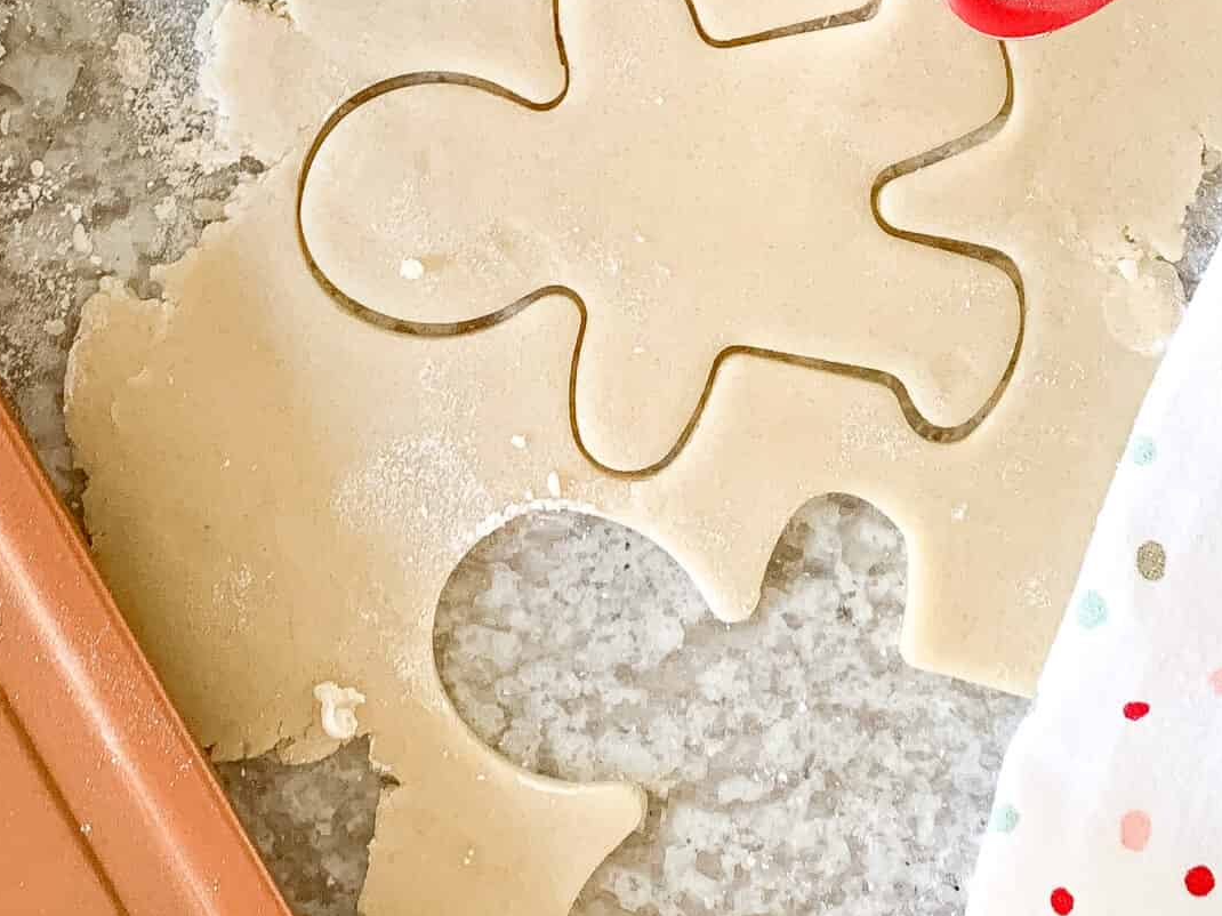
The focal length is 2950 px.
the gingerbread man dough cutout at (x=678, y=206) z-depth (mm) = 370
